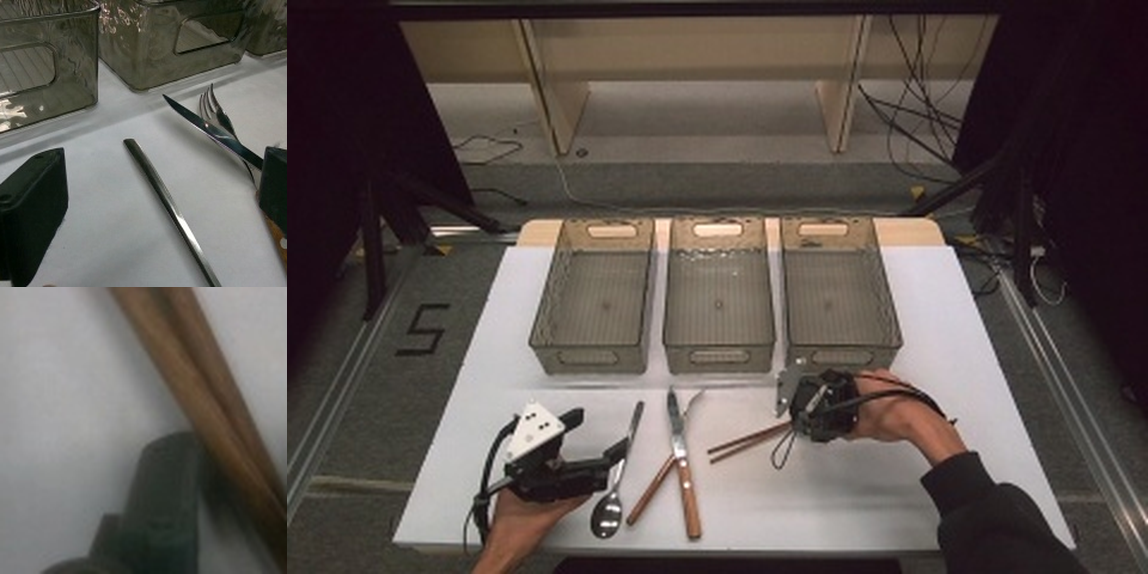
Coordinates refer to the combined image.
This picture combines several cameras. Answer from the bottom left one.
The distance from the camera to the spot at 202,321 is 11 centimetres.
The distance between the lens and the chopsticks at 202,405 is 10 centimetres.
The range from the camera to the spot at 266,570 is 11 centimetres.
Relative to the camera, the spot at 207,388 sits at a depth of 11 centimetres.
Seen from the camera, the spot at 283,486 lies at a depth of 11 centimetres.
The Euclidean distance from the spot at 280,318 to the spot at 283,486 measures 3 centimetres.
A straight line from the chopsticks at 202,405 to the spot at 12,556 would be 4 centimetres long.
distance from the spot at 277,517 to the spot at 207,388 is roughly 3 centimetres
